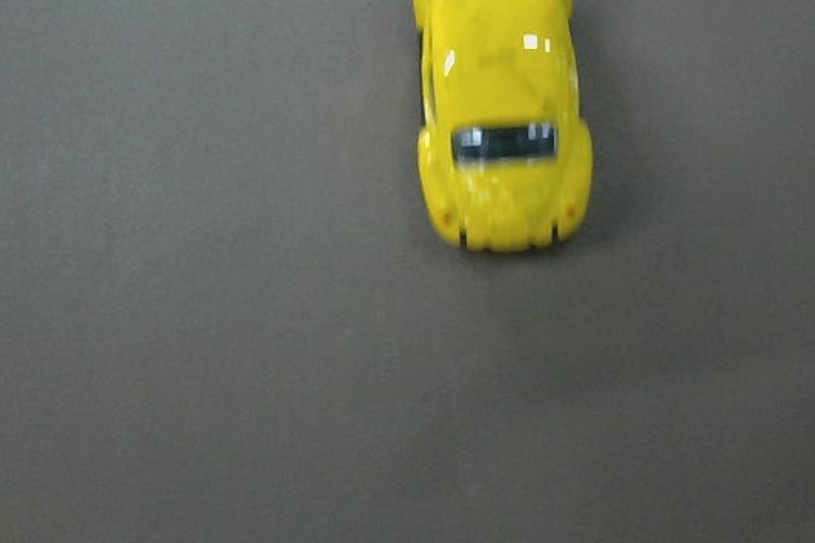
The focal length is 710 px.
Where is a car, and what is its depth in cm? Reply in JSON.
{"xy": [504, 143], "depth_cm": 18.3}
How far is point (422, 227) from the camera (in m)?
0.203
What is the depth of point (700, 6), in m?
0.224
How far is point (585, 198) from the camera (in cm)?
19.0
